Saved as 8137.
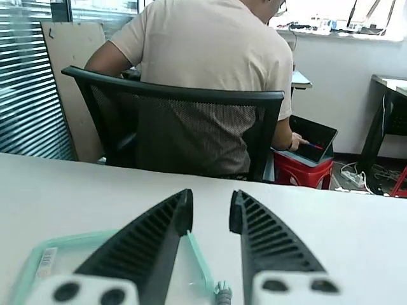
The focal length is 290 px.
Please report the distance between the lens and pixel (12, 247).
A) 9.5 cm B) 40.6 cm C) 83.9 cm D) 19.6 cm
B
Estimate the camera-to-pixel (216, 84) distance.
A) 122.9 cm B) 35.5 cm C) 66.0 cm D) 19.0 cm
C
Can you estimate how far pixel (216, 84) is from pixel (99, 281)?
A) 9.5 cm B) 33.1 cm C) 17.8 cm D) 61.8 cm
D
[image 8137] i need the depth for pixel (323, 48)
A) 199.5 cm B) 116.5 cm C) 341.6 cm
A
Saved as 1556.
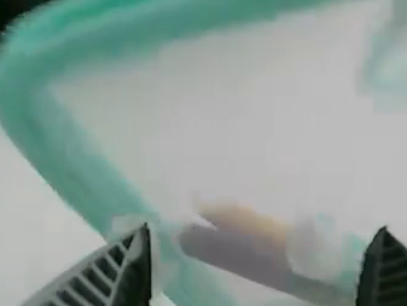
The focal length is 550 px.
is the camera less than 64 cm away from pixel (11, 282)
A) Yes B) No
A
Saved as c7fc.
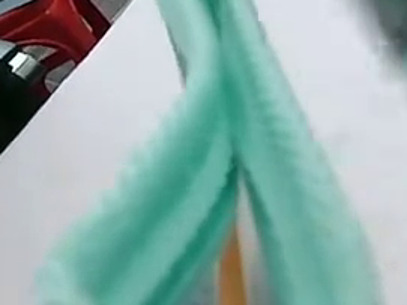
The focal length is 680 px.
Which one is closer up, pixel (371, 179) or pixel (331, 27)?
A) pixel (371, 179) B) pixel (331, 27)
A
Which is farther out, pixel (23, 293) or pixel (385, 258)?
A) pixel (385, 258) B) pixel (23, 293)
B
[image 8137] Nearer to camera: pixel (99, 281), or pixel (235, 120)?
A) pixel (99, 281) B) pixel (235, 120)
A
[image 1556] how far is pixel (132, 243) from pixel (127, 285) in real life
1.4 cm
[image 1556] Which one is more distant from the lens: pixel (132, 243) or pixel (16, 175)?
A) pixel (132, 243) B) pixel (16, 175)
B
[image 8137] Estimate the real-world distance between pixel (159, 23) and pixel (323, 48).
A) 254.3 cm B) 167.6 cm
B
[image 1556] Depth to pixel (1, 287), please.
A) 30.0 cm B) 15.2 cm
A
